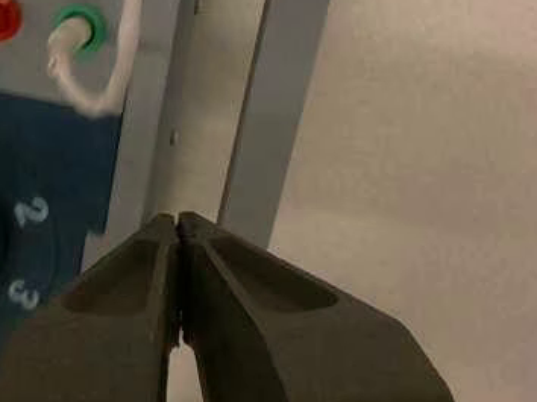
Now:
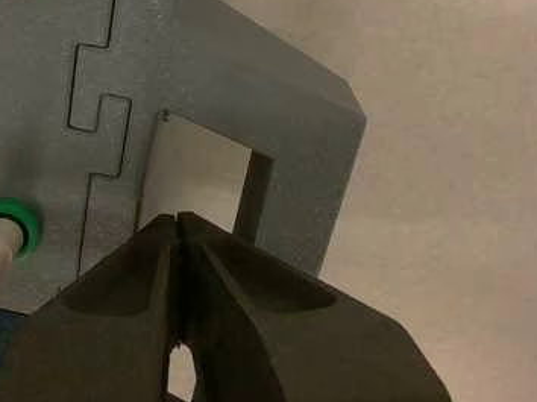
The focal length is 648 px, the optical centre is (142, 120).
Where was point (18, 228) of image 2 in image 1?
[88, 23]
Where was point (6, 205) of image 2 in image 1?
[80, 6]
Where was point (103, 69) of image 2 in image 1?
out of view
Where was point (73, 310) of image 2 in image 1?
on the gripper
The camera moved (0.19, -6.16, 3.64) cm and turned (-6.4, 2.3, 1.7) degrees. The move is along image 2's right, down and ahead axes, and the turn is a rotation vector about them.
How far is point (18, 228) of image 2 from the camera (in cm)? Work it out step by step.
Same point in image 1: (88, 23)
Lens distortion: small
Corrected for the turn = (88, 23) rotated by (6.4, -2.3, -1.7) degrees = (56, -51)
Disparity in y = -51 − 228 = -279 px
Pixels from centre = -51 − 120 = -171 px
Depth = (focal length × move down − pixels from centre × move ahead) ÷ disparity = (648 × (-6.16) − (-171) × 3.64) ÷ (-279) = (-3991.68 − (-622.44)) ÷ (-279) = -3369.24 ÷ (-279) = 12.1 cm
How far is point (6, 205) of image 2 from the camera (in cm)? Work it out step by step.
Same point in image 1: (80, 6)
Lens distortion: small
Corrected for the turn = (80, 6) rotated by (6.4, -2.3, -1.7) degrees = (47, -69)
Disparity in y = -69 − 205 = -274 px
Pixels from centre = -69 − 120 = -189 px
Depth = (focal length × move down − pixels from centre × move ahead) ÷ disparity = (648 × (-6.16) − (-189) × 3.64) ÷ (-274) = (-3991.68 − (-687.96)) ÷ (-274) = -3303.72 ÷ (-274) = 12.1 cm
